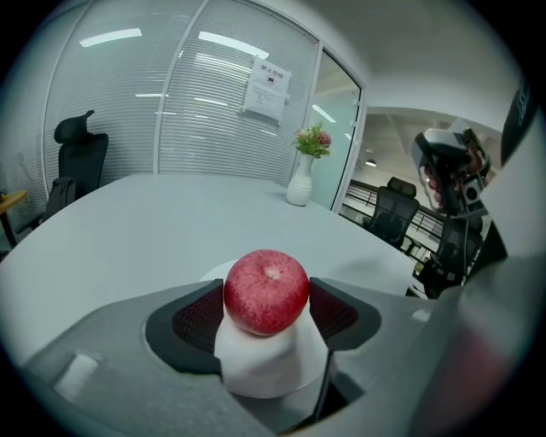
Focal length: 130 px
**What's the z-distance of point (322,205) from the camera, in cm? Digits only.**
172.3

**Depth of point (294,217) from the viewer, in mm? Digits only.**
401

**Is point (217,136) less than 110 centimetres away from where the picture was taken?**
Yes.

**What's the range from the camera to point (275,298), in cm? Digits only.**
7.1

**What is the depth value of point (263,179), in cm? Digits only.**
104.9

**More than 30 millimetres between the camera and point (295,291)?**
Yes.

